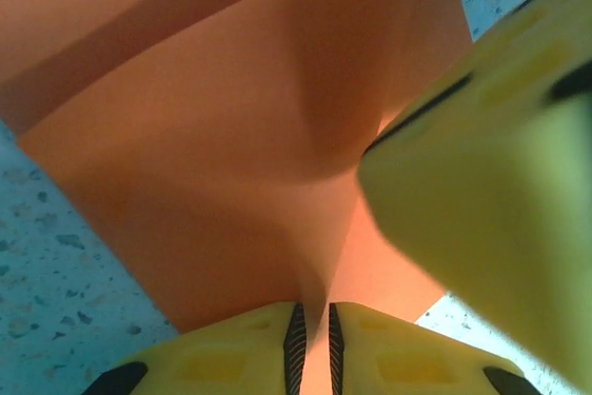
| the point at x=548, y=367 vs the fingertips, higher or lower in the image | lower |
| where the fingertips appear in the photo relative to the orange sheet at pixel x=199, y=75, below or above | below |
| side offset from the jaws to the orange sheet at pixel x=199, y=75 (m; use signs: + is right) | -0.021 |
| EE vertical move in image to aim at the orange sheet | up |
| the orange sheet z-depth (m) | 0.074 |
